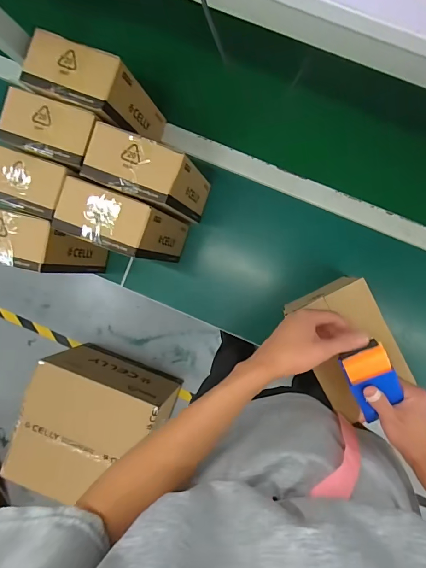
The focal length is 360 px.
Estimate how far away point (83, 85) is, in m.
0.570
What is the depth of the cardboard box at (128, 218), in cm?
61.0
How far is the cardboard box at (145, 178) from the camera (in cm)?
61.2
